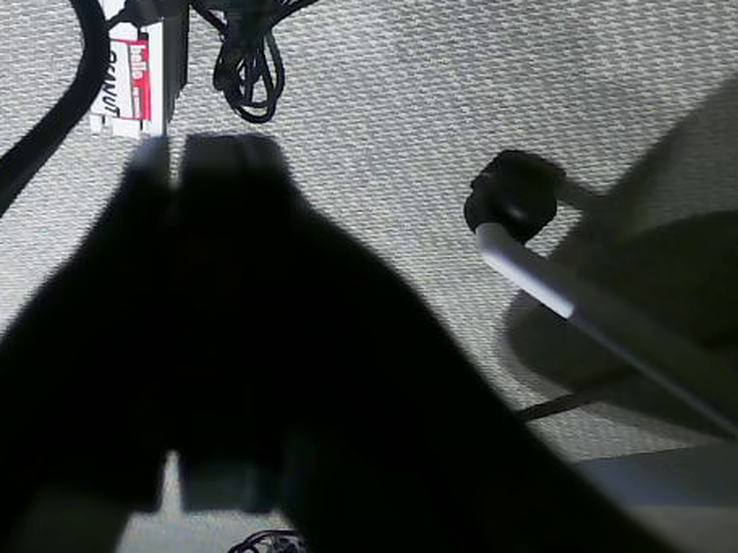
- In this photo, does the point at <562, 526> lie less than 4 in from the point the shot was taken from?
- Yes
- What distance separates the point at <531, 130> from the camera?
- 25.6 in
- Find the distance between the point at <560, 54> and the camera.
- 23.7 in
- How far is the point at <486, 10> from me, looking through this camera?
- 22.8 in
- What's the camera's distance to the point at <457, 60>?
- 23.9 in
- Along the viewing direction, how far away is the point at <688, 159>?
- 26.2 in
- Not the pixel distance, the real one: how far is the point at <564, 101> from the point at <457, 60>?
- 3.2 in
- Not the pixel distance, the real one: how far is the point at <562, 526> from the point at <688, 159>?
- 25.3 in
